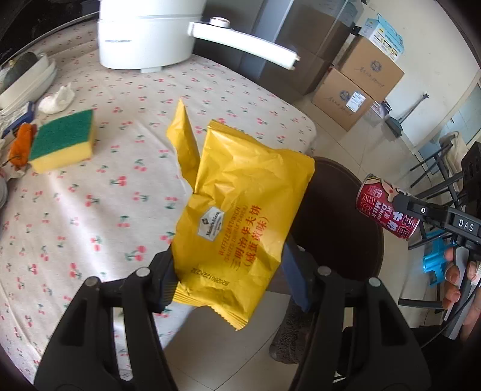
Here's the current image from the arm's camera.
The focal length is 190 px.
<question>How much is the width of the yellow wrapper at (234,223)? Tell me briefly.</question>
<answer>In reality, the yellow wrapper at (234,223) is 5.9 cm wide.</answer>
